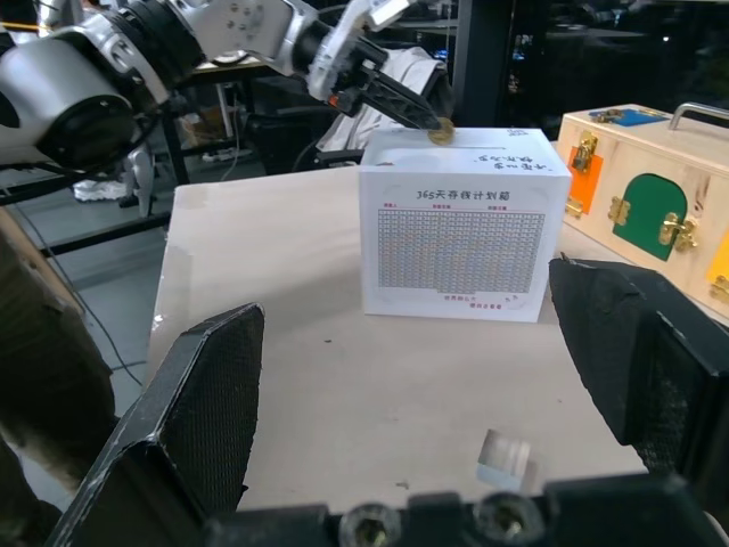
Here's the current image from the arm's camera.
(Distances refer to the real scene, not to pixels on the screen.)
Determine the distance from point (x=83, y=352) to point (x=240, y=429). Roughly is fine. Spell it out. thirty inches
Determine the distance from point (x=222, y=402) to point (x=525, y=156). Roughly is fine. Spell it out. fourteen inches
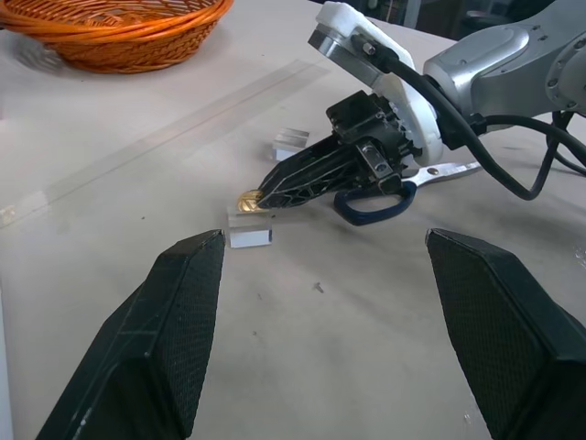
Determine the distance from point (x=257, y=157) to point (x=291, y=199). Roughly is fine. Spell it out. four inches
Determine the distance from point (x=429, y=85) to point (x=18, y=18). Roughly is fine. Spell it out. seventeen inches
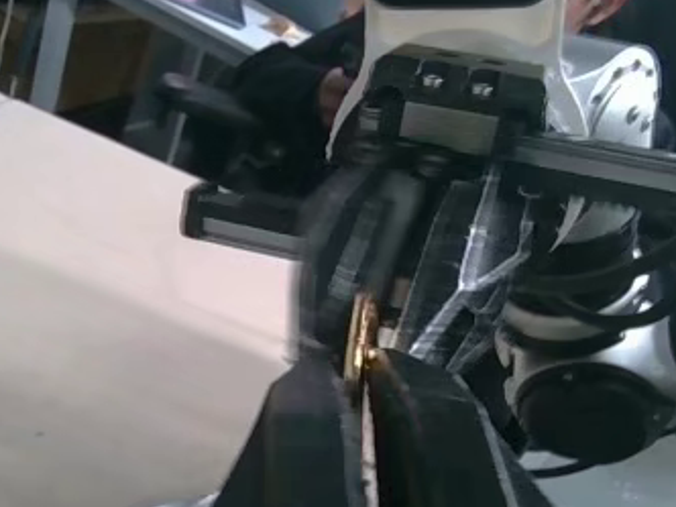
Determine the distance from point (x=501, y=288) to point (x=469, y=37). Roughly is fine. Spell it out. two inches
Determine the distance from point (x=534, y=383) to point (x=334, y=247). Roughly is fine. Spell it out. nine inches
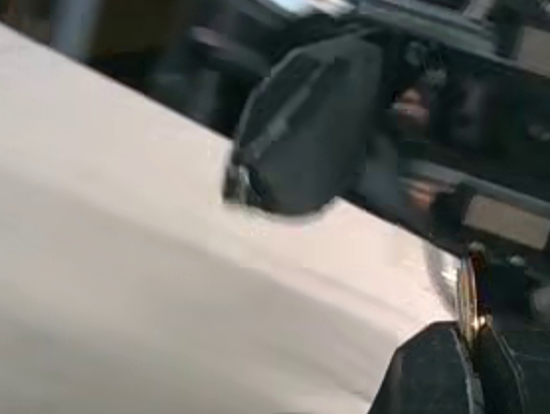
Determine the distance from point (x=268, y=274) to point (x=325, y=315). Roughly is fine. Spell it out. two inches
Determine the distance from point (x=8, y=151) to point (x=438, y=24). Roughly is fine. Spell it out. fifteen inches
